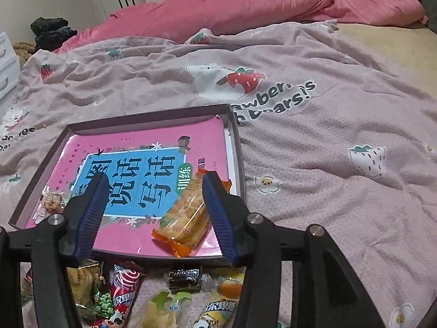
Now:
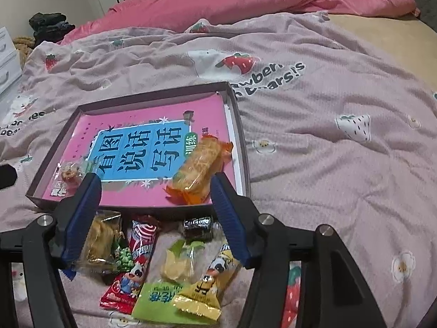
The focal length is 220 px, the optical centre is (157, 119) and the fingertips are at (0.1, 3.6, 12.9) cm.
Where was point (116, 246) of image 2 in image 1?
[95, 291]
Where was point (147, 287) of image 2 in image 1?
out of view
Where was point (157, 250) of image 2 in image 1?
[140, 298]
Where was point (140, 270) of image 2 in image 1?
[120, 318]
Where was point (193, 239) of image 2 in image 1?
[179, 290]
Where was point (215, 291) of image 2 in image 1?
out of view
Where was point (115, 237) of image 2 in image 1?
[95, 282]
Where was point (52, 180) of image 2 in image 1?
[36, 208]
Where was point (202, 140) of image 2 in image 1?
[196, 175]
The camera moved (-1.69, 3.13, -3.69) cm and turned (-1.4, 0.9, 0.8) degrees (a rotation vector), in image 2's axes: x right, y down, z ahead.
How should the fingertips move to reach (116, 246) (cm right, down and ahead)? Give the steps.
Same point in image 1: (95, 291)
Lens distortion: too large to triangulate
Depth ~ 19.6 cm
Right of the camera ~ -4.2 cm
Down from the camera ~ 13.0 cm
Offset = (right, down, depth) - fingertips = (-4.2, 13.0, 19.6) - (0.1, 3.6, 12.9) = (-4.3, 9.4, 6.7) cm
Between the fingers? no
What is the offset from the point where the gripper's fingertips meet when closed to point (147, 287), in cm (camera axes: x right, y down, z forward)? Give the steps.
Same point in image 1: out of view, so can't triangulate
Depth ~ 16.8 cm
Right of the camera ~ -0.9 cm
Down from the camera ~ 16.4 cm
Offset = (right, down, depth) - fingertips = (-0.9, 16.4, 16.8) - (0.1, 3.6, 12.9) = (-1.0, 12.8, 3.9) cm
Between the fingers? no
